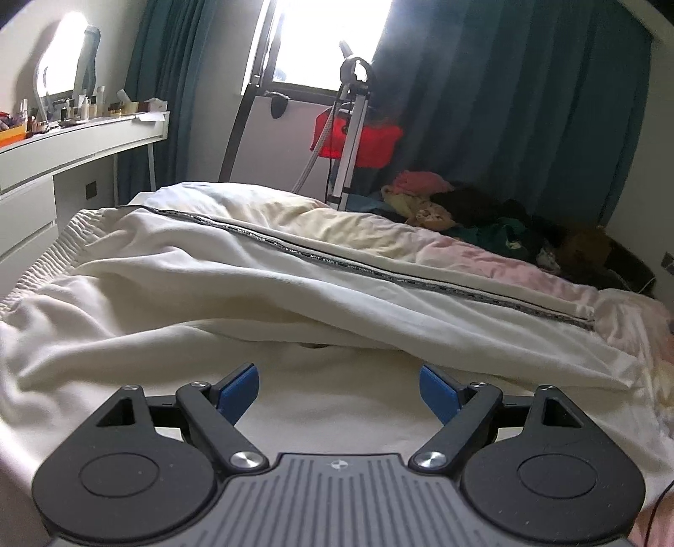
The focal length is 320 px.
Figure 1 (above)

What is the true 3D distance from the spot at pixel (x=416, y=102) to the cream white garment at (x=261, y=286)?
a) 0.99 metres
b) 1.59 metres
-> b
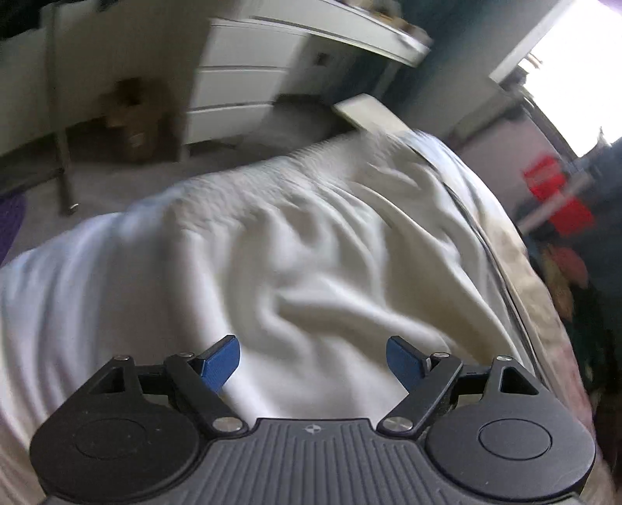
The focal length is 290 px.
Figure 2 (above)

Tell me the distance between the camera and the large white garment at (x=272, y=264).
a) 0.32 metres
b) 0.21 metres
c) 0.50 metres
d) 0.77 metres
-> b
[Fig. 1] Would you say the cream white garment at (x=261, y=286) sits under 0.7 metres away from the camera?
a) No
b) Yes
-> b
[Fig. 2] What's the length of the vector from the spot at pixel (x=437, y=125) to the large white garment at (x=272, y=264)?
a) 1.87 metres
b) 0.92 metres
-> a
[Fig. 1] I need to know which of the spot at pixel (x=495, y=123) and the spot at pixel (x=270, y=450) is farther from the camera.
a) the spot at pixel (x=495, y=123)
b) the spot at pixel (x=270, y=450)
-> a
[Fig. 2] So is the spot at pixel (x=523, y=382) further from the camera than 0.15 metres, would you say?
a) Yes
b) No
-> b
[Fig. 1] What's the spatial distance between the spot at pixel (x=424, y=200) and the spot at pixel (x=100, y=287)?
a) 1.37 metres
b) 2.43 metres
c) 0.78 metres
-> a
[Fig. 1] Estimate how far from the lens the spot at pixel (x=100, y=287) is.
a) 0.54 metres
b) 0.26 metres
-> b
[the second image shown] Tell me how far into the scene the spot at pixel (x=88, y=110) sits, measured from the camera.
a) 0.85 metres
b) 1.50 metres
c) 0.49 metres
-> a
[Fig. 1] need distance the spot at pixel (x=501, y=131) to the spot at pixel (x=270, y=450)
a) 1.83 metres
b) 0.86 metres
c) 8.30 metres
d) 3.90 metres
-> a
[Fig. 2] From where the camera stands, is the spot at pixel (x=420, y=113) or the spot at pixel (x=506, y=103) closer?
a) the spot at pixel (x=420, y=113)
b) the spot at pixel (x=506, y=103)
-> b
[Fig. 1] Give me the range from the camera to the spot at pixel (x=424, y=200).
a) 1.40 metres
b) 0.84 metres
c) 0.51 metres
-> a
